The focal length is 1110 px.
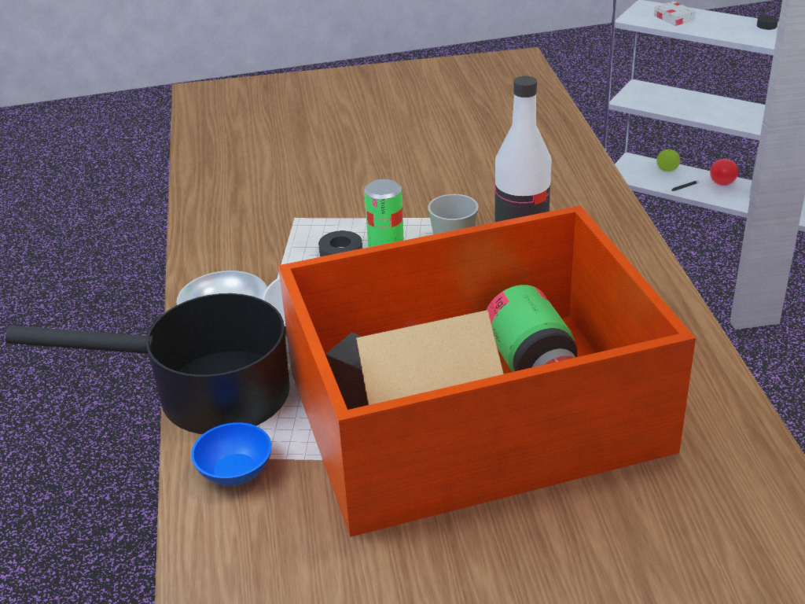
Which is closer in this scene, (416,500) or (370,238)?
(416,500)

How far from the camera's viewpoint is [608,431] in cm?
124.5

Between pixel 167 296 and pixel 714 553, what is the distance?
2.766 feet

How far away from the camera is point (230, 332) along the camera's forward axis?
4.830 ft

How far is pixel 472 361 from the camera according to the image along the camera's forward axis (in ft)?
4.065

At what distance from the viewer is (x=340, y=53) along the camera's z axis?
4.203 meters

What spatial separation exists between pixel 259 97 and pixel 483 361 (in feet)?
3.538

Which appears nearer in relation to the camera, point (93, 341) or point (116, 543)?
point (93, 341)

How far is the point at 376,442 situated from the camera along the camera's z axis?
1150 millimetres

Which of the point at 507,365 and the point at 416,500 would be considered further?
the point at 507,365

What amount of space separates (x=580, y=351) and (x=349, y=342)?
0.324 metres

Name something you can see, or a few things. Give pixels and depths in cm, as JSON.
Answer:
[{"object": "bowl", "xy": [232, 453], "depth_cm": 132.7}, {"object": "pot", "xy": [200, 350], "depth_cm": 147.6}]

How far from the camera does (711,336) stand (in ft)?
4.859

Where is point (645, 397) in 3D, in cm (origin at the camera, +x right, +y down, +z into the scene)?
(26.9, 10.6, 123.3)

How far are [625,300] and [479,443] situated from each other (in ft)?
0.906

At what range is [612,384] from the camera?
3.957 ft

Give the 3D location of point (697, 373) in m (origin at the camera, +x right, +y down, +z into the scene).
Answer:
(0.377, 0.091, 1.420)

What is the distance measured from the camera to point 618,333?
1373 mm
